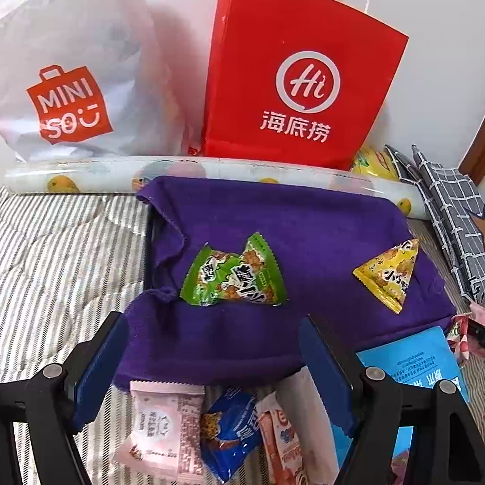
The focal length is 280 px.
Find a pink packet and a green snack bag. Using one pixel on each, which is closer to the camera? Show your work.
Pink packet: pixel (160, 447), depth ≈ 13.1 cm
Green snack bag: pixel (249, 276), depth ≈ 20.8 cm
Comparison: 13.1 < 20.8
Answer: pink packet
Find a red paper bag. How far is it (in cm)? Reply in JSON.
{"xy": [301, 68], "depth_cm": 26.6}
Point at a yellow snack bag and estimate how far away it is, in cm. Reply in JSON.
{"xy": [386, 274], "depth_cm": 25.6}
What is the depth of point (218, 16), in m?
0.260
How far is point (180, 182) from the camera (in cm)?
29.5
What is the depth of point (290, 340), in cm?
22.0
